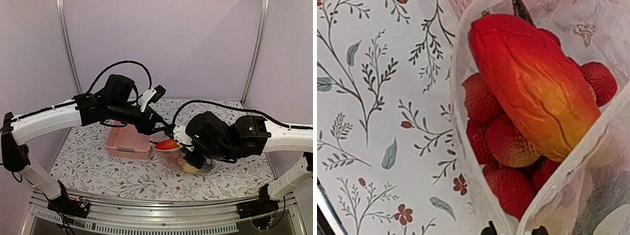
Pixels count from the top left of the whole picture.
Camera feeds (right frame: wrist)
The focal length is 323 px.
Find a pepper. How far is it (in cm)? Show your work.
Location: (537, 86)
Opposite edges: (500, 104), (566, 56)
Size in pixels = √((566 − 500)² + (104 − 56)²) = 82 px
True size ≈ 4.4 cm
Distance = focal length × true size ÷ size in pixels = 323 × 4.4 ÷ 82 = 17.3 cm
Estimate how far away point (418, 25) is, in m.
0.326
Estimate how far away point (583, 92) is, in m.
0.169
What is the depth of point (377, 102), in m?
0.291
